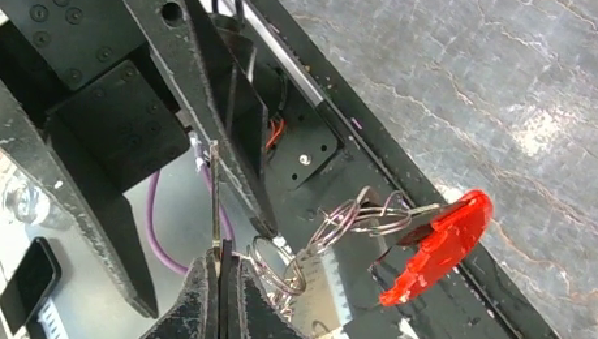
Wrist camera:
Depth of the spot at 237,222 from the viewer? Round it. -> 0.58 m.
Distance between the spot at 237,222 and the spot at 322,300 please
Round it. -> 0.13 m.
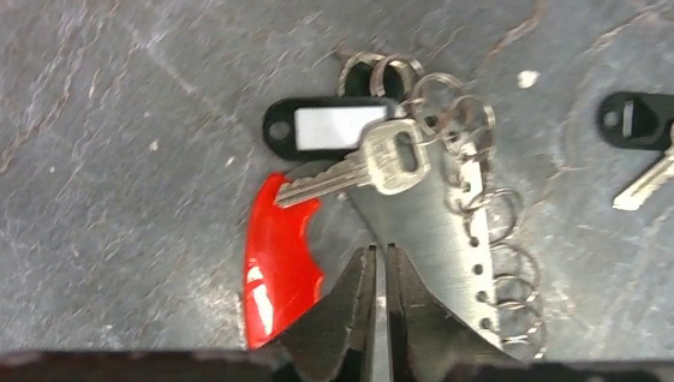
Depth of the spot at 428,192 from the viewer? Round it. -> 0.19 m.
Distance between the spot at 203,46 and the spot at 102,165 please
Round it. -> 0.05 m.
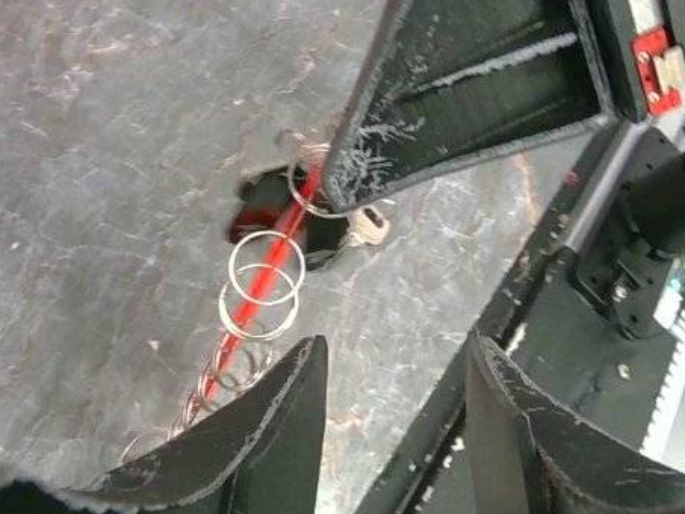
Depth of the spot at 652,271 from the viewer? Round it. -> 0.46 m.
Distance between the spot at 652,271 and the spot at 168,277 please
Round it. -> 0.34 m.
